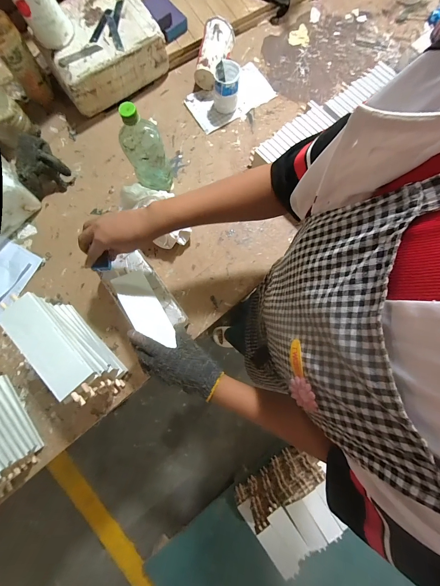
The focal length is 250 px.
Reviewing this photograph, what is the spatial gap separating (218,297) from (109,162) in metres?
0.457

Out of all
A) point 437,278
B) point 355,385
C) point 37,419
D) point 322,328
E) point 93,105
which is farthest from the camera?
point 93,105

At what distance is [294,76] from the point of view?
687 millimetres

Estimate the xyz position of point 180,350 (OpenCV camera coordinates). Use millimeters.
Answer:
(-70, 101, 436)

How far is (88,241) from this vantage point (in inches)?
16.50

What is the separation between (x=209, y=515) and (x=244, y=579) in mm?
286

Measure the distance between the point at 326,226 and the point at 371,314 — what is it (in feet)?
0.348

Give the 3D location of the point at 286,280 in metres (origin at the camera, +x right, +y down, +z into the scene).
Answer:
(0.086, -0.016, 0.320)

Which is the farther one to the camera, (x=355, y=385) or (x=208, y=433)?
(x=208, y=433)

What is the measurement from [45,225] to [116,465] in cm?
119.9

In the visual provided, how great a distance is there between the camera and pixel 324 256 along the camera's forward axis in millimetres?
244

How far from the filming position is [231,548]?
1.093 m

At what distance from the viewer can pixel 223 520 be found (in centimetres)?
112.4

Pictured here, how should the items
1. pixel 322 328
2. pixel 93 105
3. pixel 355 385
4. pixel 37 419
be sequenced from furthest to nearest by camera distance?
1. pixel 93 105
2. pixel 37 419
3. pixel 322 328
4. pixel 355 385

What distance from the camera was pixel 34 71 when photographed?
0.595 metres

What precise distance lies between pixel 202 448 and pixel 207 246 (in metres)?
1.163

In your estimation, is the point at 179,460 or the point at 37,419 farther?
the point at 179,460

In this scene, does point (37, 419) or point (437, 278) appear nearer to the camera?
point (437, 278)

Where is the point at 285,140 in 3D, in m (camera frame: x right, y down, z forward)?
(0.154, -0.358, 0.581)

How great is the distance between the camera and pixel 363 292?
0.205 metres

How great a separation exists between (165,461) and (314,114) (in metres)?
1.539

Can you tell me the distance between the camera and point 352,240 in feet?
0.715

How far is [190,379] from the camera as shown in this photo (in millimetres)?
405
